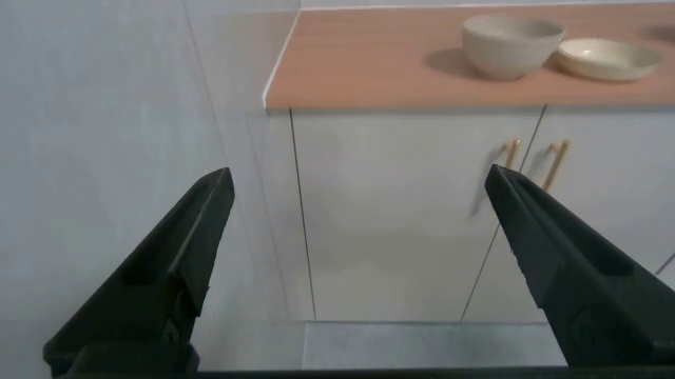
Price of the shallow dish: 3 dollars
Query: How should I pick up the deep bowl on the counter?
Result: Grip it gently by its rim or sides and keep it level, in case it is breakable.
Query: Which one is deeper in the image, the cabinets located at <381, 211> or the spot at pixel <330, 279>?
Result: The spot at pixel <330, 279>
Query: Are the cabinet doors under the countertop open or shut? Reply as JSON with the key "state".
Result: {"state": "shut"}
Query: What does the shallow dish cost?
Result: The shallow dish costs 3 dollars.
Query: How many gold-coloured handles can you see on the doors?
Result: Two handles
